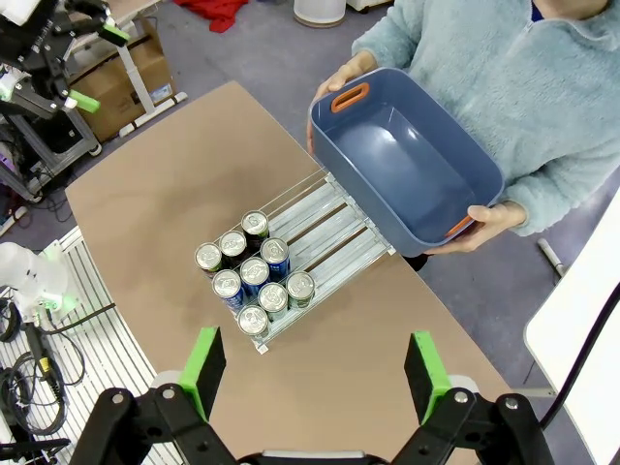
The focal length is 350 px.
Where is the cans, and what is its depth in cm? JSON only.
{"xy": [252, 276], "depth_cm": 60.8}
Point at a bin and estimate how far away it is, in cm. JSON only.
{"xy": [402, 155], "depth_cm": 62.5}
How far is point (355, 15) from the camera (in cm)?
237.9
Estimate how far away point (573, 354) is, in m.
0.726
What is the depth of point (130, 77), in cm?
157.7
